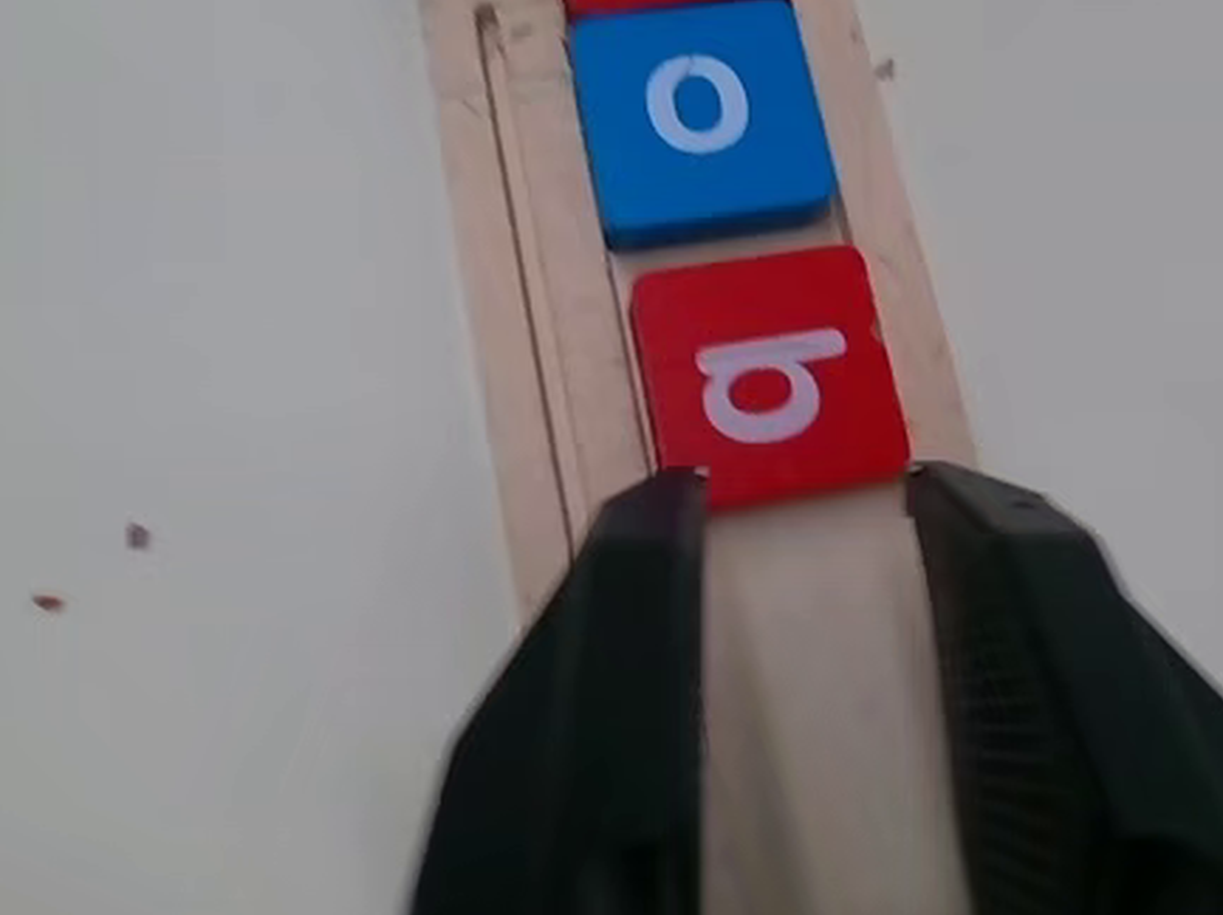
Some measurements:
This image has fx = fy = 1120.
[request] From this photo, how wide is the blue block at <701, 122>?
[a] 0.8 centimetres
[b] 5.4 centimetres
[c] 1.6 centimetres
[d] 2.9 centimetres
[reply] [d] 2.9 centimetres
